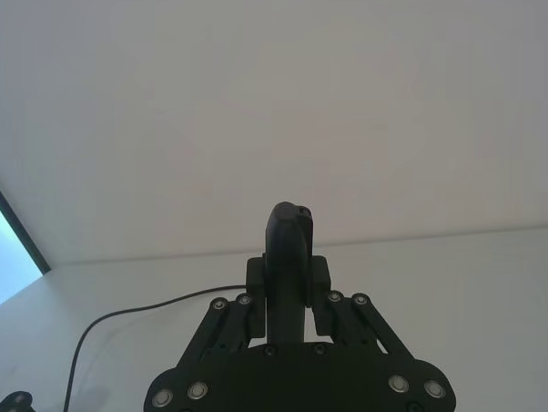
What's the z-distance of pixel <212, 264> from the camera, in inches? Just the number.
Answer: 23.0
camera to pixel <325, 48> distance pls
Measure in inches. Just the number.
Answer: 17.5
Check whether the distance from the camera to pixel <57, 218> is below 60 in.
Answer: Yes
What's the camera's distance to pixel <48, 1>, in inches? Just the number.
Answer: 20.2
